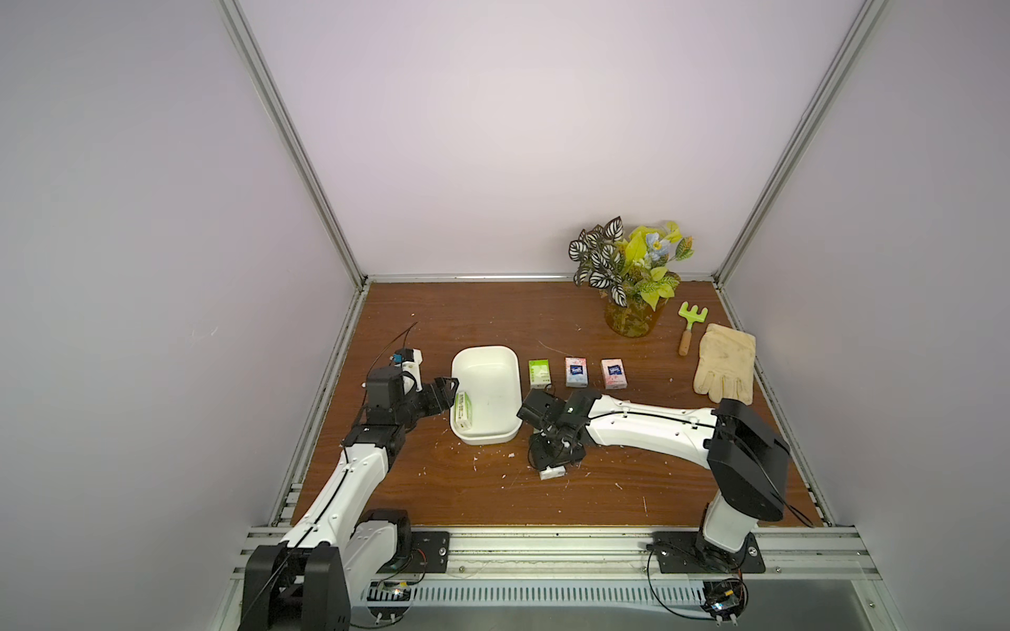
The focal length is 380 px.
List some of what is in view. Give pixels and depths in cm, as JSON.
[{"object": "green edge tissue pack", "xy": [463, 410], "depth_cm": 89.1}, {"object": "white plastic storage box", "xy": [487, 404], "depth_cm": 95.5}, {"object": "pink pocket tissue pack", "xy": [613, 369], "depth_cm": 98.4}, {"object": "potted artificial plant", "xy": [634, 275], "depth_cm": 93.0}]
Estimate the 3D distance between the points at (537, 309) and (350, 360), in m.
0.55
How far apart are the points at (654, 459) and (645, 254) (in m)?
0.49
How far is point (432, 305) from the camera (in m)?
1.17
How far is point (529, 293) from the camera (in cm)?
116.8
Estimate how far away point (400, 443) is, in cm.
64.4
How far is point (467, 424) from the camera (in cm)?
88.8
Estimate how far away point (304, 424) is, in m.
0.98
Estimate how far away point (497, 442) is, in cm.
88.8
